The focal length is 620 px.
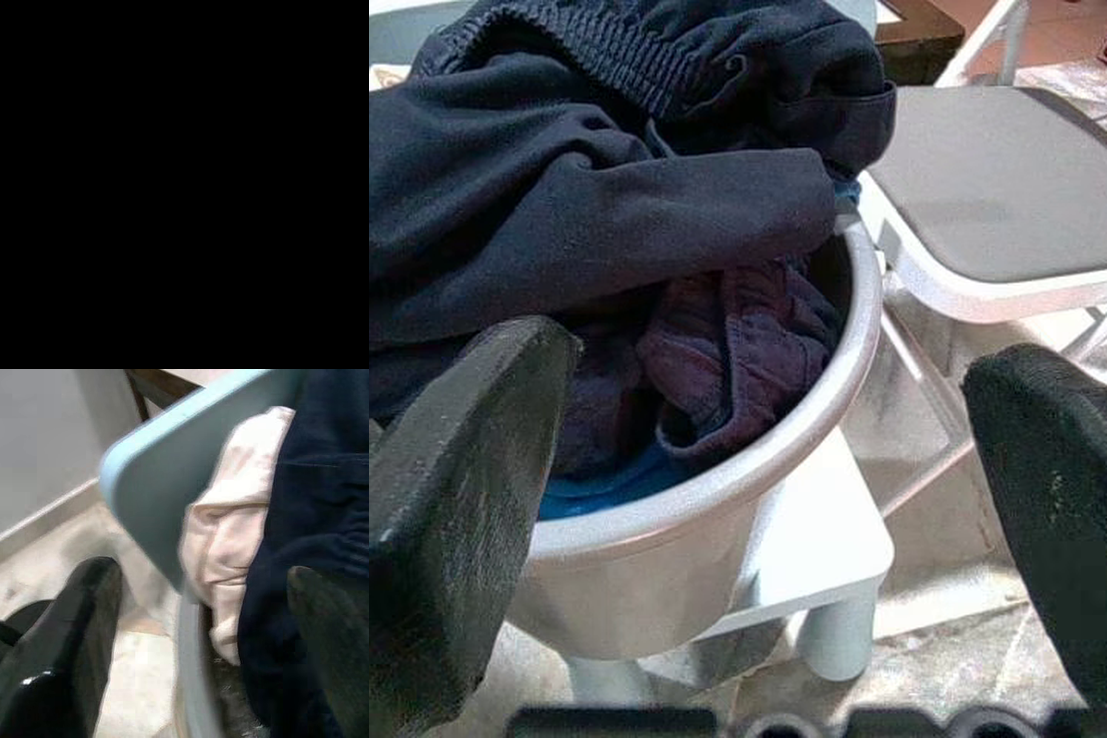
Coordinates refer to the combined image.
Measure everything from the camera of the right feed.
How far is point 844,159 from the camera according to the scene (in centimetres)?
29.6

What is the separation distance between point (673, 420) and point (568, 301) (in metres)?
0.06

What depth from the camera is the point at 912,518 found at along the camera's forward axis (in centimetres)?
86.5

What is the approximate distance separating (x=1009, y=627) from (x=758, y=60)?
30.20 inches

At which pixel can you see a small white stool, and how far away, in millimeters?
(828, 541), 555 millimeters

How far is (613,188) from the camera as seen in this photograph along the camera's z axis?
0.678 ft

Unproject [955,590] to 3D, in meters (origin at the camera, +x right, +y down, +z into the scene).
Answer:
(0.284, 0.290, 0.808)

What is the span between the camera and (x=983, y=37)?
2.473 feet

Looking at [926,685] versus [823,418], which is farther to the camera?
[926,685]

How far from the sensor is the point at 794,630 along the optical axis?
0.78 meters

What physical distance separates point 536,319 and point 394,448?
1.39 inches

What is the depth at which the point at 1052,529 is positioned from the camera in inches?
3.08

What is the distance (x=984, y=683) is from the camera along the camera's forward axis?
743 mm

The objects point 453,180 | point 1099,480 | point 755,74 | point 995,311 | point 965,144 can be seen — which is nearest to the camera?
point 1099,480

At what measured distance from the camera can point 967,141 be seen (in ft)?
2.37

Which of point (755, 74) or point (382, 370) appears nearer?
point (382, 370)

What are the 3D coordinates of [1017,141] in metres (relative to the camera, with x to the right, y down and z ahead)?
(0.329, -0.266, 0.724)

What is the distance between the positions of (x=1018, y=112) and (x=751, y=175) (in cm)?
68.4
